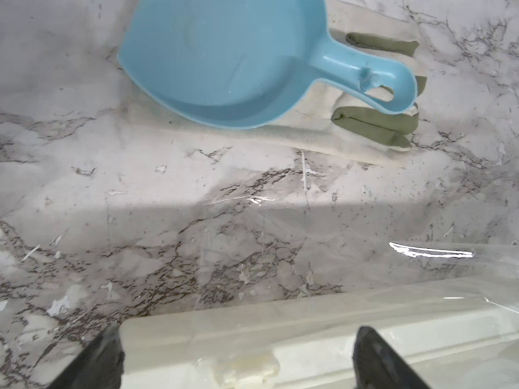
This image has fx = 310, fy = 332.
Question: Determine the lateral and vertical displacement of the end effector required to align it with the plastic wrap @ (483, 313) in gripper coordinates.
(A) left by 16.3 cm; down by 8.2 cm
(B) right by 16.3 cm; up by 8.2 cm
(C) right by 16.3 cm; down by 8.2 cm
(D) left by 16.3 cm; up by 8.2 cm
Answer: (C) right by 16.3 cm; down by 8.2 cm

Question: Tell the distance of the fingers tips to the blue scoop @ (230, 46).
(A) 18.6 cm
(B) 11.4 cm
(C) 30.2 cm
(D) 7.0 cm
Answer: (A) 18.6 cm

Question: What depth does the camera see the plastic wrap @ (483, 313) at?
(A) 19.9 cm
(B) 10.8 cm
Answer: (A) 19.9 cm

